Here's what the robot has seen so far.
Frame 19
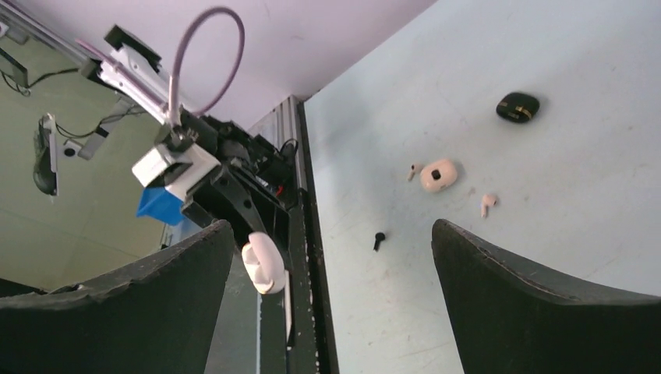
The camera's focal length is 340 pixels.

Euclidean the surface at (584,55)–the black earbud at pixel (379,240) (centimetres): 39.3
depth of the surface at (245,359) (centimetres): 57.8
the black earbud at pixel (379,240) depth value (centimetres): 52.4
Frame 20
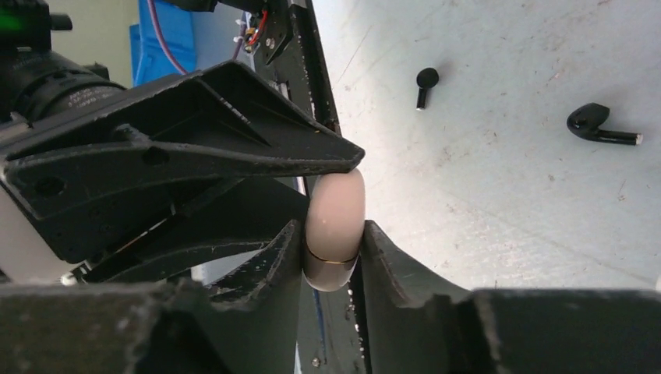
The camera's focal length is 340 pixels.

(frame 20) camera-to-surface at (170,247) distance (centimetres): 15.8
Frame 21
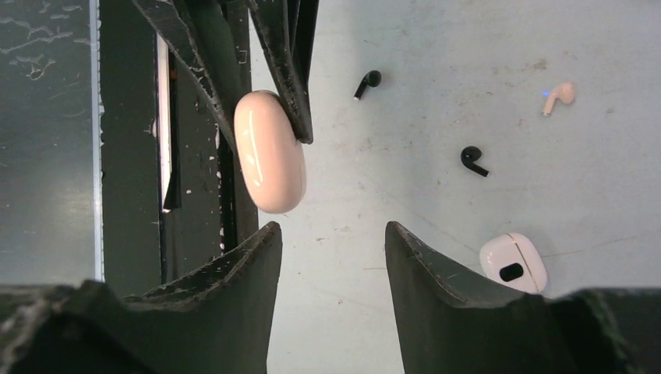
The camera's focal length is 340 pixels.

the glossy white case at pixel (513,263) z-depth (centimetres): 26.8
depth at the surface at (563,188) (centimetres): 29.1
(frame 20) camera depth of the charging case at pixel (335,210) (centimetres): 12.3
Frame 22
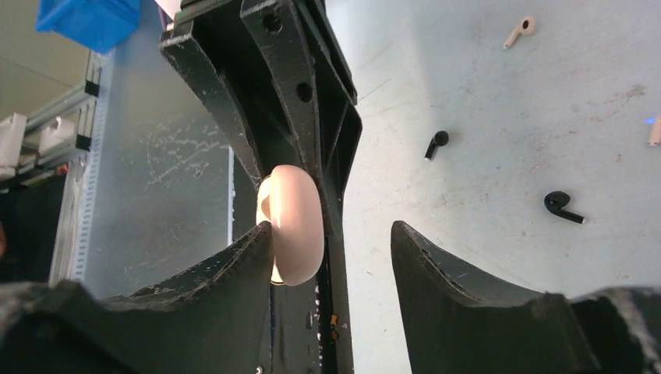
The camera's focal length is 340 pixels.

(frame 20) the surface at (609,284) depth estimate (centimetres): 16.9
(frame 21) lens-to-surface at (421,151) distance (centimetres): 30.3
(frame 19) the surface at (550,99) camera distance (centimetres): 46.6
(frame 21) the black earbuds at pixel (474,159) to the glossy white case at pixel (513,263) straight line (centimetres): 9.1
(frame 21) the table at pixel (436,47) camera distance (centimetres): 30.8
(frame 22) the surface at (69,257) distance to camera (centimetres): 60.6
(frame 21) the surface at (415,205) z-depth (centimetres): 30.1
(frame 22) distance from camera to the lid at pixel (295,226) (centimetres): 14.5
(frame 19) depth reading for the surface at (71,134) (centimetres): 89.3
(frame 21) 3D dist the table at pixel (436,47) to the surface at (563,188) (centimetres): 16.9
